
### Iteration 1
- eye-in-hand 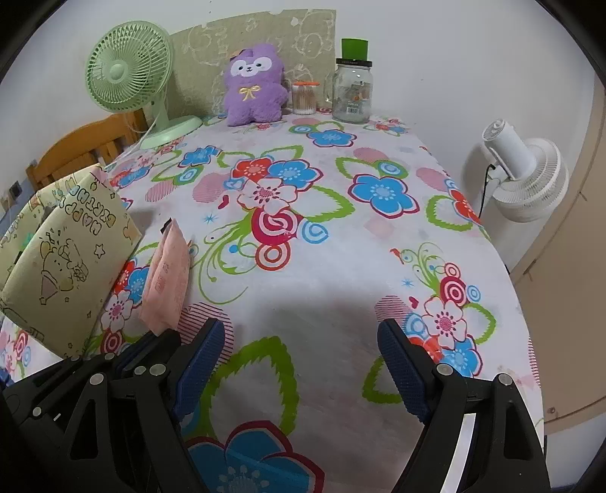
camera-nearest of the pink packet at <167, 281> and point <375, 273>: the pink packet at <167, 281>
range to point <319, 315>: 15.3cm
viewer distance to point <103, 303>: 15.5cm
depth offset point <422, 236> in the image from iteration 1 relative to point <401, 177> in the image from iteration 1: -6.8cm

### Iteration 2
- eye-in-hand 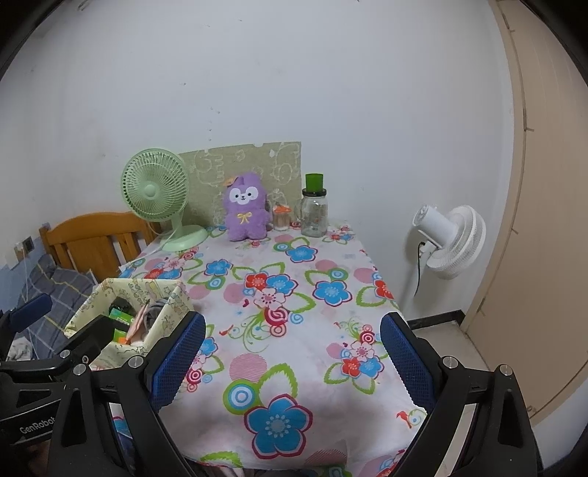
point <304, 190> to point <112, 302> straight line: 56.7cm
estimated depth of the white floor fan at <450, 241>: 64.1cm
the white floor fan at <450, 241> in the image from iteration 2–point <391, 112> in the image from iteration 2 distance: 49.1cm
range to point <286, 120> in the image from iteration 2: 64.2cm
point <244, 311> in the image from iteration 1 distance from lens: 15.5cm
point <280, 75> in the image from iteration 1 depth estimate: 38.4cm
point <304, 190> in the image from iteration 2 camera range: 64.0cm
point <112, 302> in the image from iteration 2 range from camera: 32.5cm
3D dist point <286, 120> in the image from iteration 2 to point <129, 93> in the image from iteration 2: 62.0cm
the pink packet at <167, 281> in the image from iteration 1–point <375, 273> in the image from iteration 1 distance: 15.0cm
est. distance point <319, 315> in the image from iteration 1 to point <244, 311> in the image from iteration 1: 5.2cm
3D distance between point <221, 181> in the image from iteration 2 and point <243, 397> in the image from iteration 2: 67.1cm
